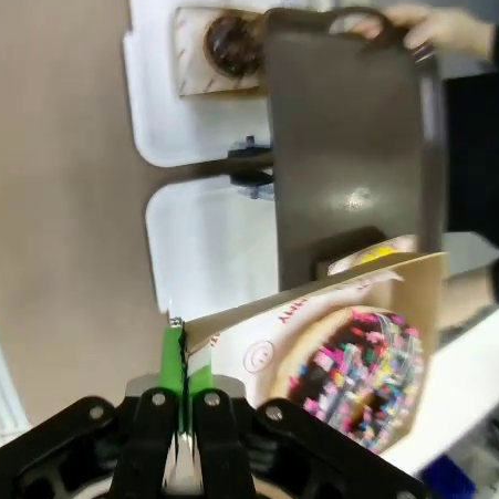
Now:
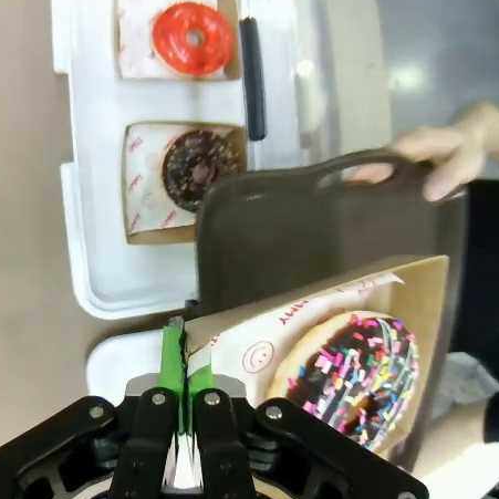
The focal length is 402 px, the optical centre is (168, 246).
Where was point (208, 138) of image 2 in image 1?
[239, 21]
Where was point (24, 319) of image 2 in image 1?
[89, 172]
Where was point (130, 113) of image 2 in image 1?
out of view
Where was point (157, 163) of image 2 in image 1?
[200, 38]
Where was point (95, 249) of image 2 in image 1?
[152, 107]
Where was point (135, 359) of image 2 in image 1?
[187, 207]
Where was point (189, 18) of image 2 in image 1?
out of view
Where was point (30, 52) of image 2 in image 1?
out of view
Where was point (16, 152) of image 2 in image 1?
[82, 30]
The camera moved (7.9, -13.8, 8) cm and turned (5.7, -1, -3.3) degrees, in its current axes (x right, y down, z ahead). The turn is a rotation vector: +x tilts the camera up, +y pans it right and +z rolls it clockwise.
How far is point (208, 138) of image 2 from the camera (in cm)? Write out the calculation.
Same point in image 1: (239, 21)
Lens distortion: too large to triangulate
Estimated depth ~ 44.2 cm
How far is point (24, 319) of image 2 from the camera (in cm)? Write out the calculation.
Same point in image 1: (89, 172)
Lens distortion: too large to triangulate
Estimated depth ~ 45.2 cm
